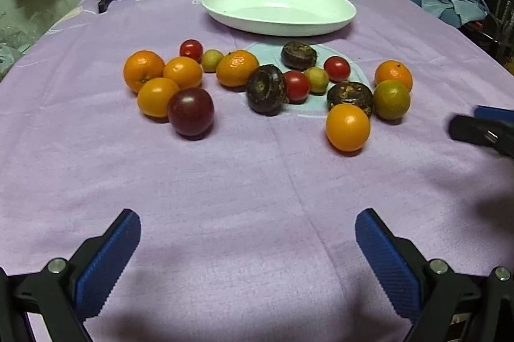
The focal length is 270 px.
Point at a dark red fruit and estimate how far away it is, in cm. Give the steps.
Position in the image: (295, 80)
Opposite edges: (295, 71), (299, 102)
Span in pixels = √((299 - 295)² + (102 - 71)²) = 31 px
Actual span ≈ 2.9 cm
Depth = focal length × actual span / span in pixels = 270 × 2.9 / 31 = 25.3 cm
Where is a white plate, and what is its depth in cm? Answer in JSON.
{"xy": [267, 8], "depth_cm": 42.7}
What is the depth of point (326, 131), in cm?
19.7
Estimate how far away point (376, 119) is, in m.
0.22
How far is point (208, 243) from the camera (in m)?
0.14
